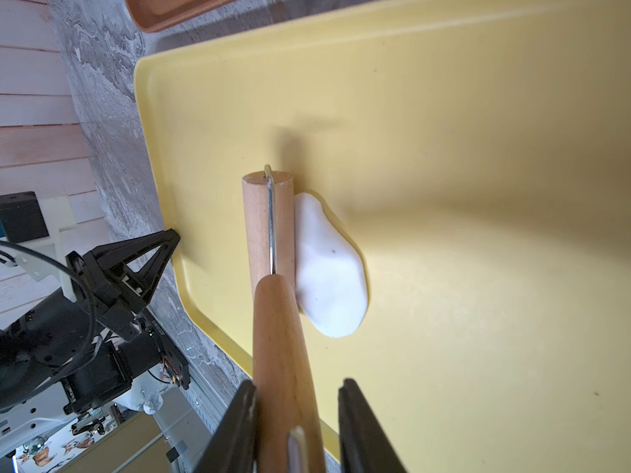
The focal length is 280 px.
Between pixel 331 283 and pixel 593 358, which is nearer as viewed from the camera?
pixel 593 358

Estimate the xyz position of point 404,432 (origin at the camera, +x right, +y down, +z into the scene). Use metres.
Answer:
(0.057, 0.118, 0.187)

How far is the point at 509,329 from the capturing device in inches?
4.92

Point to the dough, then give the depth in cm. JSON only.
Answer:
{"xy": [330, 271], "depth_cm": 17.7}

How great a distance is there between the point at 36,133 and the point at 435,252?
28.43 inches

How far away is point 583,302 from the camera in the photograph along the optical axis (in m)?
0.106

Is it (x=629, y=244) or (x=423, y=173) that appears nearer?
(x=629, y=244)

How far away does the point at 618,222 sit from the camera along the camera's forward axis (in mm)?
94

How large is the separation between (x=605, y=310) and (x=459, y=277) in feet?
0.151

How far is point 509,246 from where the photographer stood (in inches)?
4.54

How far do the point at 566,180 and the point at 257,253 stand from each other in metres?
0.136

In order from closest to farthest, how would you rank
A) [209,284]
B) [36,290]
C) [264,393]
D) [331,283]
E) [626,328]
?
[264,393], [626,328], [331,283], [209,284], [36,290]

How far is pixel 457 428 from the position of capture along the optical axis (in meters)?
0.158

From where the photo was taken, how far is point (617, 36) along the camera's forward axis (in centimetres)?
8.2

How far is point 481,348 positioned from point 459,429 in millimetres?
54

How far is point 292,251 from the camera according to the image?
0.563ft

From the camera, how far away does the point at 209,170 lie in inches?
9.44

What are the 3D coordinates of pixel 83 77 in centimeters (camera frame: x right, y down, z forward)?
(-33.4, -21.4, 38.9)
